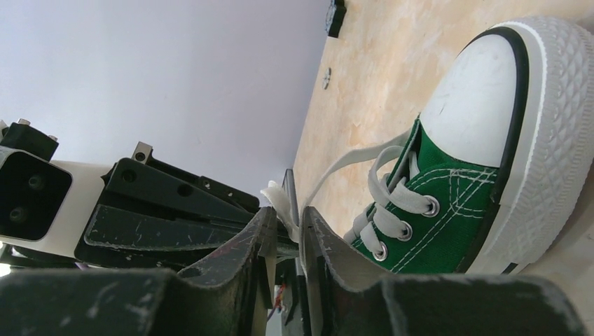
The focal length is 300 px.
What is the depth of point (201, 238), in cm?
16.7
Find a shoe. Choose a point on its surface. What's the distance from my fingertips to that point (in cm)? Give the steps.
Where the fingertips would meet: pixel (289, 211), depth: about 14.9 cm
Shoe: pixel (475, 196), depth: about 11.7 cm
Ahead = object depth - fingertip depth = 11.7 - 14.9 = -3.2 cm
Right of the fingertips: about 7.4 cm
Down from the fingertips: about -1.0 cm
Distance = sqrt(ahead^2 + right^2 + down^2) = sqrt((-3.2)^2 + 7.4^2 + (-1.0)^2) = 8.1 cm
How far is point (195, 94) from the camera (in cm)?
70.9
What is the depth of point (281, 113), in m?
0.748
